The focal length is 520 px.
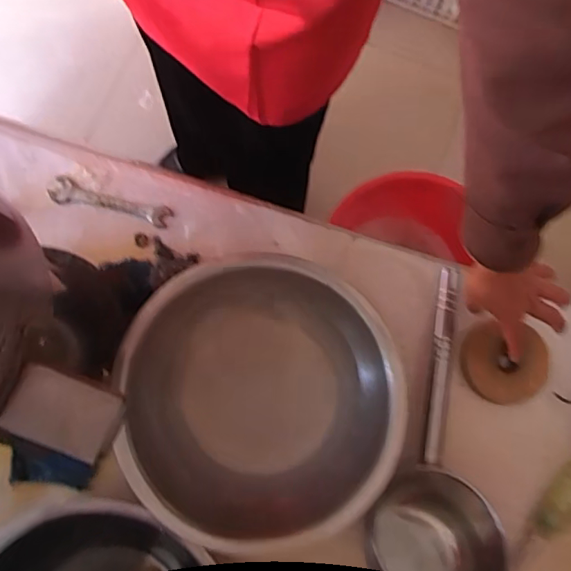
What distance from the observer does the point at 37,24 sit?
119.3 centimetres

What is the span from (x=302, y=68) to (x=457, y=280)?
31.4 cm

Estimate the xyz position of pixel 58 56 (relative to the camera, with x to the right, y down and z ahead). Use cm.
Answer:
(-53.4, -53.9, 122.1)

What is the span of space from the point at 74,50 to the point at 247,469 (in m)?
1.095

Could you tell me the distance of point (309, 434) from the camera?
632 mm

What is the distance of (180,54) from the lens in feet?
2.108

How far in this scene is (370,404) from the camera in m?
0.611

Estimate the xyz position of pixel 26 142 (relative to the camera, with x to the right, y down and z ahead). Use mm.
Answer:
(-341, -188, 682)

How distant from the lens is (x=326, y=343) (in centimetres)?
63.6

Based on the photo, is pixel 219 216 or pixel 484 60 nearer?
pixel 484 60

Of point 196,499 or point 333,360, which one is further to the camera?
point 333,360

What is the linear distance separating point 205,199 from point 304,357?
243mm

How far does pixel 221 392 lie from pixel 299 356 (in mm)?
105

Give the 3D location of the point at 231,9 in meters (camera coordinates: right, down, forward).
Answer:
(-0.054, -0.278, 0.521)

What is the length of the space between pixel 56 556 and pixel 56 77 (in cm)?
102.5

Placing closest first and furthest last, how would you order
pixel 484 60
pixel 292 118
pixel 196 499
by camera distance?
pixel 484 60, pixel 196 499, pixel 292 118

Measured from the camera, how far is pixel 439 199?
109.0cm

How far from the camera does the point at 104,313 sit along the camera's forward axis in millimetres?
603

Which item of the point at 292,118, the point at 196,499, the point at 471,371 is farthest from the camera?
the point at 292,118

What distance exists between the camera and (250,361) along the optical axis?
2.084 ft

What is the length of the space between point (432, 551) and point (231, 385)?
0.304m

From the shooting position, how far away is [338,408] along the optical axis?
63.1 centimetres
